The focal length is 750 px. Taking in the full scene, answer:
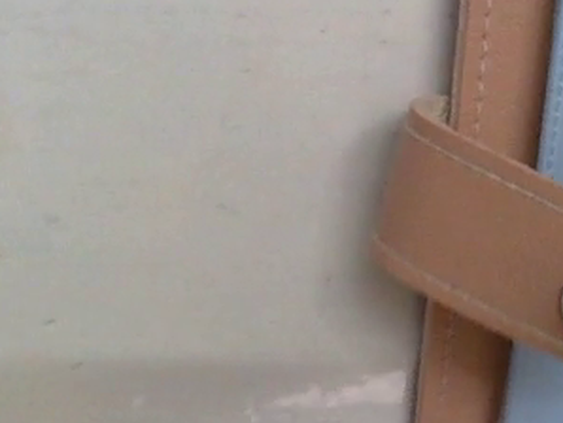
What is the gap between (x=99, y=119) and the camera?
0.108 m

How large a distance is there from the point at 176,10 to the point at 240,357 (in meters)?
0.052

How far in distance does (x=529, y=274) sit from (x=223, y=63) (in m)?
0.052

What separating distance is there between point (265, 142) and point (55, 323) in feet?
0.133

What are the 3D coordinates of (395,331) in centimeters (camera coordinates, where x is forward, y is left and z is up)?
(12.0, -1.9, -2.0)

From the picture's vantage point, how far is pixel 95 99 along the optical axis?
107 mm

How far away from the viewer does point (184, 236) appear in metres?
0.112

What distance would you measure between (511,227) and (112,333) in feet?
0.198

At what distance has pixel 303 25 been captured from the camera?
109 mm

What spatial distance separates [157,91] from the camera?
0.108 meters

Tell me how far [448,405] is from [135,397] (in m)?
0.051

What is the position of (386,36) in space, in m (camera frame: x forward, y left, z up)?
(0.111, -0.016, 0.025)

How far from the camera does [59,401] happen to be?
11.4 cm

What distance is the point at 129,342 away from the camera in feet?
0.374

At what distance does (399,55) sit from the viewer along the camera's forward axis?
0.112 m

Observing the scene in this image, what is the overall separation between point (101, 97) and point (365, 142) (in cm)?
3.8

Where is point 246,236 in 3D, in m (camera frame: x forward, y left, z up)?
(0.114, 0.005, -0.004)

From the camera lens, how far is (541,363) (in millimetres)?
110
